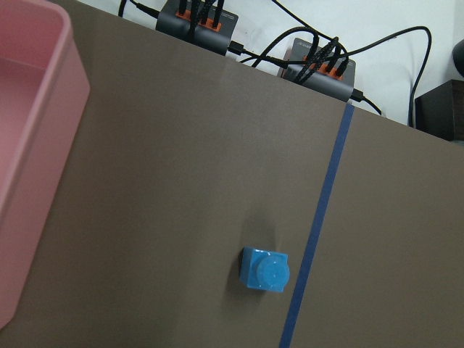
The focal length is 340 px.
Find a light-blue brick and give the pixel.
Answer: (265, 270)
